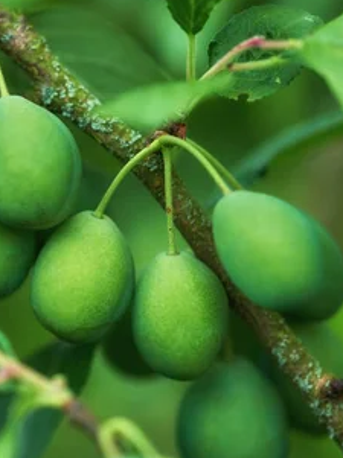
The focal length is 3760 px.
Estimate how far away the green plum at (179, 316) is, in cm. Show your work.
Edge pixels: (181, 251), (181, 380)
Actual size ≈ 2.7 cm
Size in pixels = 380 - 251 = 129 px
Depth = focal length * actual size / size in pixels = 3760 * 2.7 / 129 = 78.7 cm
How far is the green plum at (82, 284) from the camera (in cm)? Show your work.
Edge pixels: (82, 211), (82, 342)
Actual size ≈ 2.8 cm
Size in pixels = 342 - 211 = 131 px
Depth = focal length * actual size / size in pixels = 3760 * 2.8 / 131 = 80.4 cm
